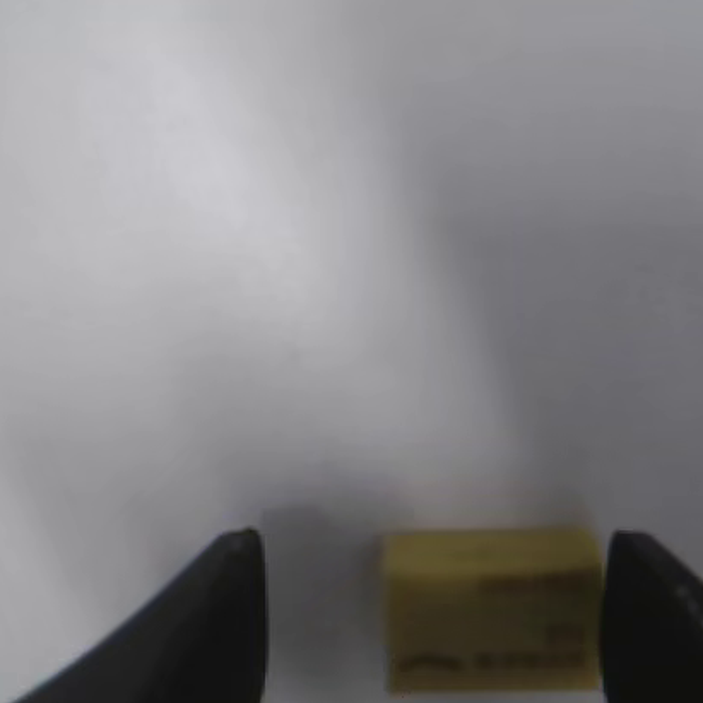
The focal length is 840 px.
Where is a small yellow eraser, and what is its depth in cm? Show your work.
Pixel: (486, 609)
Edge pixels: (491, 528), (494, 689)
Apparent size = √((494 − 491)² + (689 − 528)²) = 161 px
Physical size ≈ 2.4 cm
Depth = focal length × physical size ÷ apparent size = 840 × 2.4 ÷ 161 = 12.5 cm
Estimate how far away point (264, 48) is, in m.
0.113
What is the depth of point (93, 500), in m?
0.130
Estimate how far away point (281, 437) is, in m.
0.128
